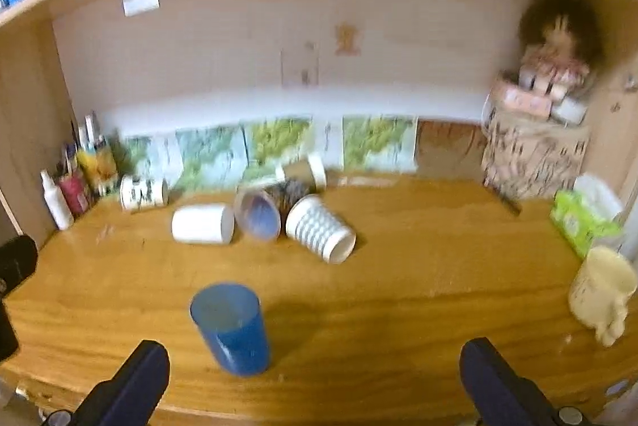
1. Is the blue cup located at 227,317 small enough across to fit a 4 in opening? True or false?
true
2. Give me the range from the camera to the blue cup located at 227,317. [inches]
approx. 12.2 in
